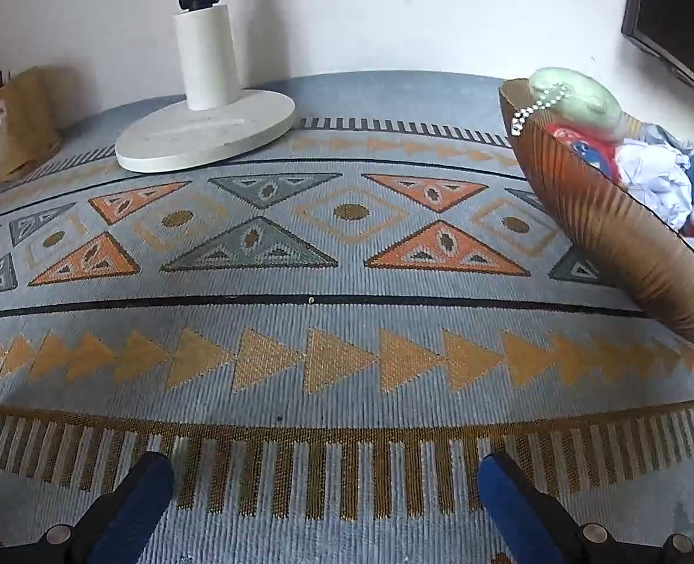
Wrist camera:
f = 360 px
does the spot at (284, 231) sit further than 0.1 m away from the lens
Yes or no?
yes

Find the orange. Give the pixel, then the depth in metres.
I can't find the orange in this picture.

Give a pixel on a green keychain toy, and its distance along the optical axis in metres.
(579, 99), 0.142 m

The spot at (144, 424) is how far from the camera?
The spot at (144, 424) sits about 0.110 m away.

